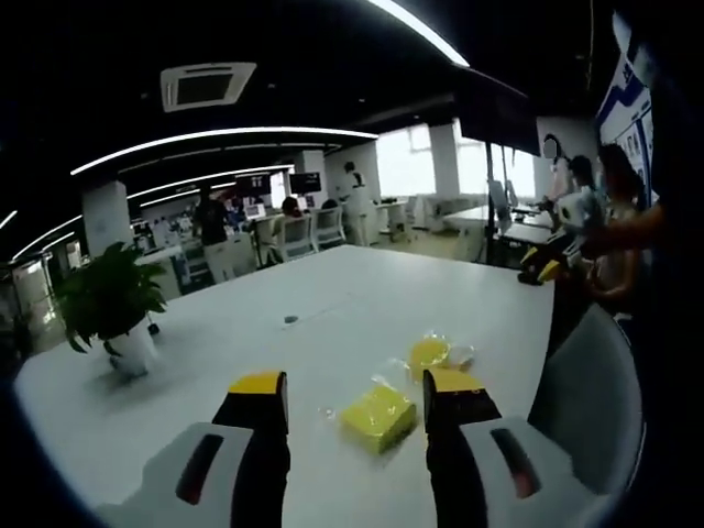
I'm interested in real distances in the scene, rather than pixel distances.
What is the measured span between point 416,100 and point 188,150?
480.5cm

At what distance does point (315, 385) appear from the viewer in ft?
1.23

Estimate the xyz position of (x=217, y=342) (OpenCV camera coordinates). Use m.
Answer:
(-0.367, 0.209, 0.513)

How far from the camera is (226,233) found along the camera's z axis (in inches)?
100.73

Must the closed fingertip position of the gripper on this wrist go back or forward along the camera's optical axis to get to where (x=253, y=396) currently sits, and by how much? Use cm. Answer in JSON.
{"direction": "back", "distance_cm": 4.2}

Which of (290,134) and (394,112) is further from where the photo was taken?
(290,134)

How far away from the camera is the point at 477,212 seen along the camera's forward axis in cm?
251.0

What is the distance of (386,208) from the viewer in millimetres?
4961

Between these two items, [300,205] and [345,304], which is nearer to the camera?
[345,304]

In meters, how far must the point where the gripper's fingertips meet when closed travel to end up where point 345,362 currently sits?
0.34

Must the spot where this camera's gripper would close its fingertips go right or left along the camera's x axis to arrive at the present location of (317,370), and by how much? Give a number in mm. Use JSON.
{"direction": "left", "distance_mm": 73}

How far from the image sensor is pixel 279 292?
817mm

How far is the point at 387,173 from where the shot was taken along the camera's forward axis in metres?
5.66

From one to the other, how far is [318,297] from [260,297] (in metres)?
0.23

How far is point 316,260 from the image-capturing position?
3.842 ft

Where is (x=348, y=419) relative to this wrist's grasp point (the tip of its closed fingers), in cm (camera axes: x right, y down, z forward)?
(-0.8, 15.6, 13.5)

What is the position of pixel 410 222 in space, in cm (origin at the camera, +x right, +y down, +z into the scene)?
(117.7, -88.0, 484.9)

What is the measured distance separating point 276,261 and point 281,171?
4.76 m

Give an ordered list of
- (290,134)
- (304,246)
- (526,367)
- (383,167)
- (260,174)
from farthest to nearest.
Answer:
(383,167)
(290,134)
(260,174)
(304,246)
(526,367)

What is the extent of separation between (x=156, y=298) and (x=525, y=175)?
5077 millimetres

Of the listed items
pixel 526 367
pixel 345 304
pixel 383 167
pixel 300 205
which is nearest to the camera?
pixel 526 367

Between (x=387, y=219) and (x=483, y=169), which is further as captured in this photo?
(x=387, y=219)

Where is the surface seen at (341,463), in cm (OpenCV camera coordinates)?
(-1.9, 26.2, 22.1)

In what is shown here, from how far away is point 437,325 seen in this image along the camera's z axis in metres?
0.52

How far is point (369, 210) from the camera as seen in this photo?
4035 millimetres

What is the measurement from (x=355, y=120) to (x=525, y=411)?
559.6 cm

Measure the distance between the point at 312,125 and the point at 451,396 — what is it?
5.14 metres
